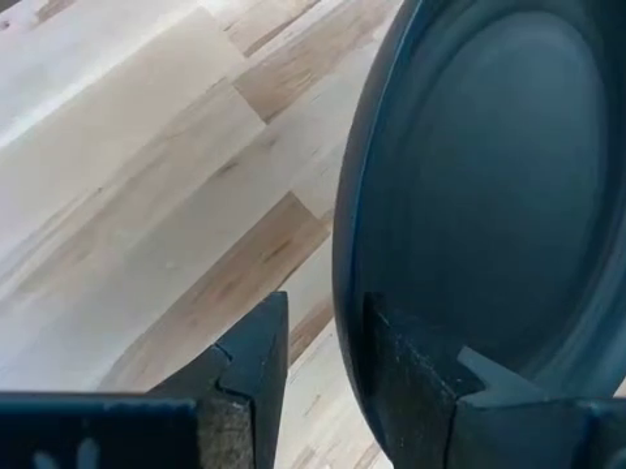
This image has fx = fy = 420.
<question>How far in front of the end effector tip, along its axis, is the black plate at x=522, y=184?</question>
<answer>62 mm</answer>
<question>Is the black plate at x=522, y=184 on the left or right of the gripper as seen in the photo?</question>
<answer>Right</answer>
